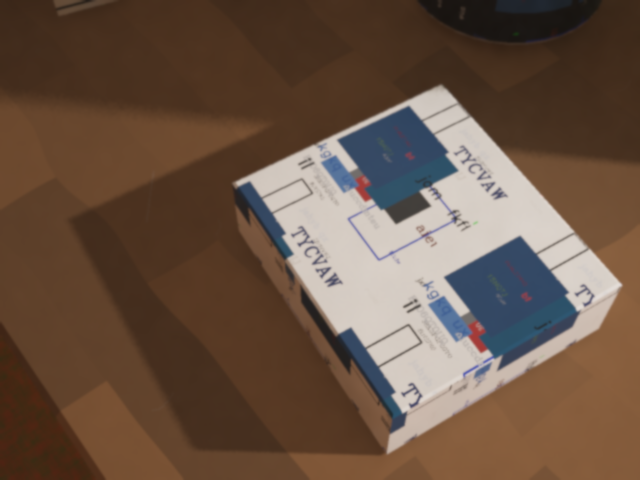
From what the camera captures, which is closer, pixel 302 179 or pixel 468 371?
pixel 468 371

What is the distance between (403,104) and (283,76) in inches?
2.32

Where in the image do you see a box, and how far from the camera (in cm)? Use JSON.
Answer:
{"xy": [420, 263], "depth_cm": 24.7}

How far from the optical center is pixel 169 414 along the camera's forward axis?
0.829 feet

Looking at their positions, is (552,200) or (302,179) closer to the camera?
(302,179)

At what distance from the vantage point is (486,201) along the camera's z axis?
258 millimetres

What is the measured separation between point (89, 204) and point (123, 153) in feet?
0.072

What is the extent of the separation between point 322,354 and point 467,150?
73 mm

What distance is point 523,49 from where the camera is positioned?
326mm

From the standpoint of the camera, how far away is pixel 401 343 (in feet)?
0.769

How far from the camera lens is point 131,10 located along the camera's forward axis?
33.8 centimetres

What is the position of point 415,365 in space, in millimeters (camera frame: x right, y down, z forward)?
(24, 32, 231)

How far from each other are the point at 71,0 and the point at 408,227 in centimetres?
16.2

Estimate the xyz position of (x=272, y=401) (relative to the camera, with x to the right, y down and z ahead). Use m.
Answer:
(-0.013, 0.045, 0.255)

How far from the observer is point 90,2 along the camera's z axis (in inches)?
13.23

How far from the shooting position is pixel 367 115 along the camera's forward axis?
1.017ft

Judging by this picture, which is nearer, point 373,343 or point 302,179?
point 373,343

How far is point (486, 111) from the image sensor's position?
311 mm
